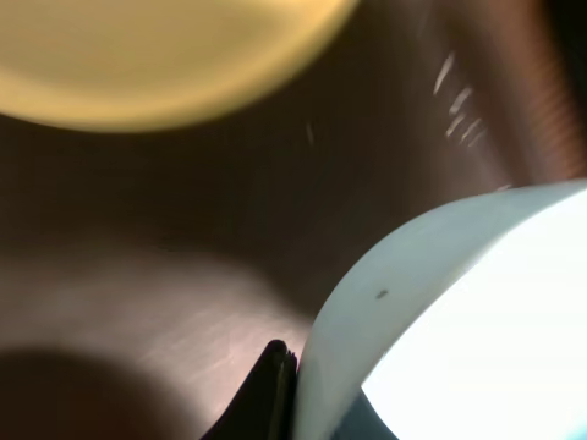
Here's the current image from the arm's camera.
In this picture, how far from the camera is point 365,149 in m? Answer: 0.169
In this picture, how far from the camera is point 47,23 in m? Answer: 0.136
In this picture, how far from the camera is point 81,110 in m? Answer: 0.140
